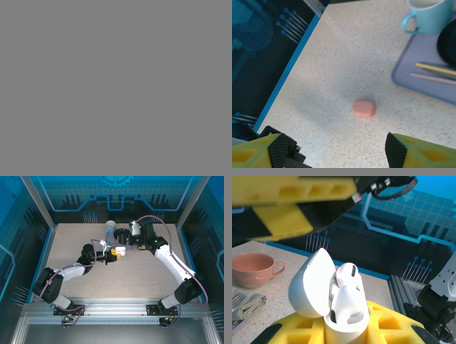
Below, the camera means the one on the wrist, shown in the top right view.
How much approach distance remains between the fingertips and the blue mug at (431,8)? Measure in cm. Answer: 26.1 cm along the approach axis.
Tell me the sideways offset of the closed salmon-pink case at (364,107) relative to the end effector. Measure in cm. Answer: Looks like 7.7 cm to the right.
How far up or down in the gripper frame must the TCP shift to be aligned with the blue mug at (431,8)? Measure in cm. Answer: 7.7 cm up.
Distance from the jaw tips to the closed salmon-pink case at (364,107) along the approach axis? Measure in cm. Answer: Estimated 25.5 cm.
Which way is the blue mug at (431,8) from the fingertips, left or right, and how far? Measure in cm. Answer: 18.9 cm to the right.
